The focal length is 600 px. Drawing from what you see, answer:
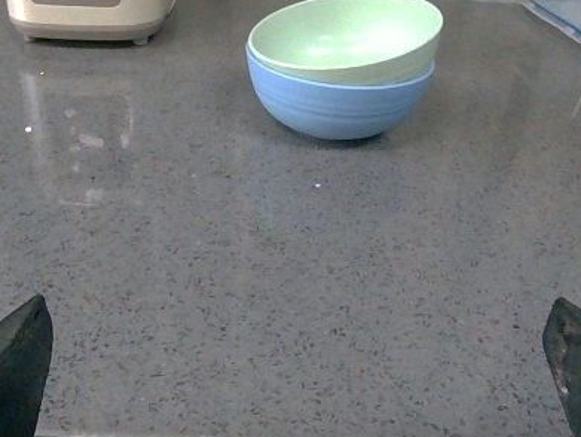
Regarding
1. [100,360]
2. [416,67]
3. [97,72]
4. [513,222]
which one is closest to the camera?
[100,360]

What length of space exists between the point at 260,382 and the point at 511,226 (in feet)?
0.633

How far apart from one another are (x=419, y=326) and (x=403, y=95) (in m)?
0.166

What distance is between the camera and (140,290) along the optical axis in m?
0.284

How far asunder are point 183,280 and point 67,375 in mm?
75

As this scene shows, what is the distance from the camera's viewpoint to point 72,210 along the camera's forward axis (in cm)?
33.4

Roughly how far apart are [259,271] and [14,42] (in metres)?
0.410

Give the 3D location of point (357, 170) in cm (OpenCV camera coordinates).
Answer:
(4.4, -3.2, 39.9)

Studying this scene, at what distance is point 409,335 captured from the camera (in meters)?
0.278

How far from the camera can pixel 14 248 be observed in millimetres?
301

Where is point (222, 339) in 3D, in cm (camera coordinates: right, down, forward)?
(-3.1, 5.4, 26.4)

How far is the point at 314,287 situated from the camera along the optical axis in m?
0.298

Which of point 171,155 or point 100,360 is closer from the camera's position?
point 100,360

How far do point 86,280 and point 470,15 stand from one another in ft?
2.090

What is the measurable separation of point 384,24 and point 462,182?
0.149 metres

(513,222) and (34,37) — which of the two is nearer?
(513,222)

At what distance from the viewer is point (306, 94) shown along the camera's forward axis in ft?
1.265

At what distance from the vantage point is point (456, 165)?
1.373 feet

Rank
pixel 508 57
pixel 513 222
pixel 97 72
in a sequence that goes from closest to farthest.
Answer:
1. pixel 513 222
2. pixel 97 72
3. pixel 508 57

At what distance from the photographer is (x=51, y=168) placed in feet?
1.216

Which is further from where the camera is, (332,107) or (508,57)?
(508,57)

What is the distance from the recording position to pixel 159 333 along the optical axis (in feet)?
0.864

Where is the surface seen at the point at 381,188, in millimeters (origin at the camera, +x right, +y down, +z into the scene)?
(57, -20, 382)
